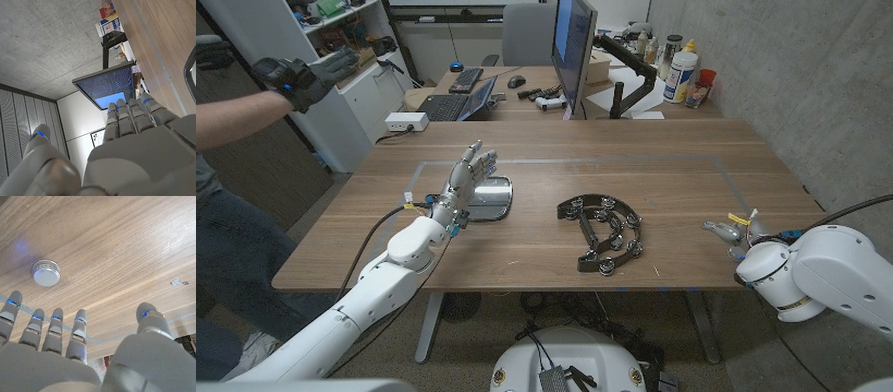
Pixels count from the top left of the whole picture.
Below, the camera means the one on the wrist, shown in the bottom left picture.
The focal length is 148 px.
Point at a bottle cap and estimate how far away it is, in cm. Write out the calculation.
Location: (45, 274)
Opposite edges: (33, 273), (59, 273)
Span in pixels = 59 - 33 = 26 px
Actual span ~ 3.5 cm
Distance from the camera = focal length * actual span / span in pixels = 148 * 3.5 / 26 = 19.9 cm
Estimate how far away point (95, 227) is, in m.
0.17
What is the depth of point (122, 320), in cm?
40.0
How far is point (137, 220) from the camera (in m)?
0.17
